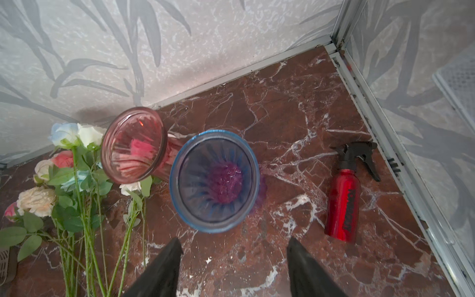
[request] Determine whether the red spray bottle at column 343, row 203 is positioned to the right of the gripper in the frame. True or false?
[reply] true
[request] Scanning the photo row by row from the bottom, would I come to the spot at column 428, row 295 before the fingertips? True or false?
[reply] true
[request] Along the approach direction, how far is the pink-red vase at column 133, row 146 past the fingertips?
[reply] 0.164 m
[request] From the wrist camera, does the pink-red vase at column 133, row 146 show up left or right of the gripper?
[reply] left
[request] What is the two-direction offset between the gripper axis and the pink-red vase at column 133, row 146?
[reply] 0.142 m left and 0.021 m down
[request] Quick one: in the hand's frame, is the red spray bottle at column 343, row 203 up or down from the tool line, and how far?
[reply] 0.125 m down
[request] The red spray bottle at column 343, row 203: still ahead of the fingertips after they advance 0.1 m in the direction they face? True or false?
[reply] true
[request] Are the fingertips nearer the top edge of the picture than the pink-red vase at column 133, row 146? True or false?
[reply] false
